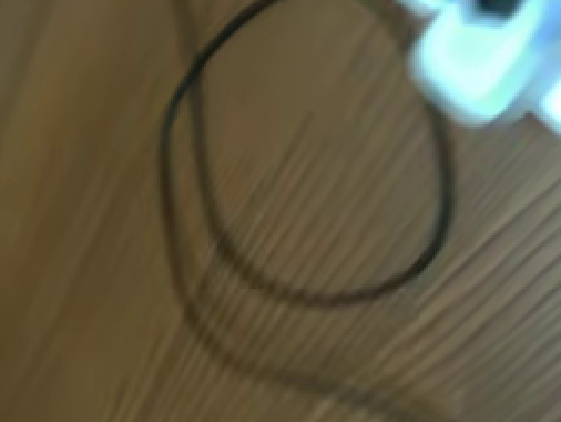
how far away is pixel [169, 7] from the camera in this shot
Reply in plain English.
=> The camera is separated from pixel [169, 7] by 479 mm.
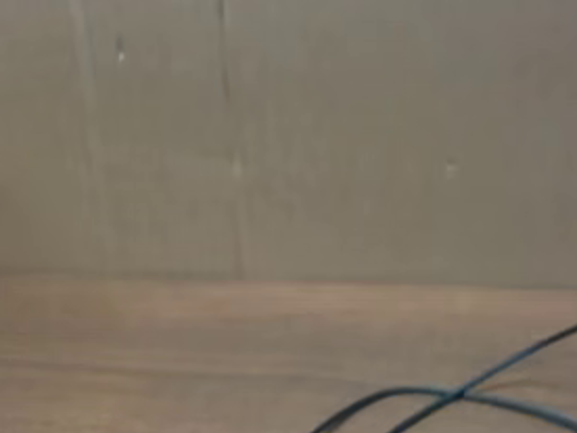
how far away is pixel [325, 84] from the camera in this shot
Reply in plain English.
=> The camera is separated from pixel [325, 84] by 603 mm.
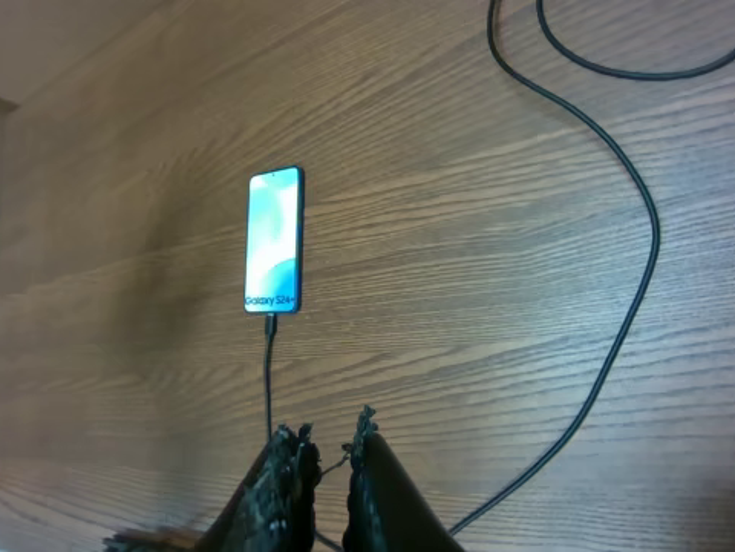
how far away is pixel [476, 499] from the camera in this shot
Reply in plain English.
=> The camera is separated from pixel [476, 499] by 407 mm.
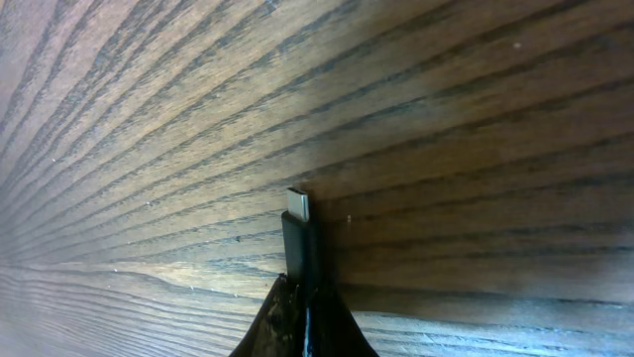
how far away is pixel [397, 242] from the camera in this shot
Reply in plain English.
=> The camera is separated from pixel [397, 242] by 79 mm.
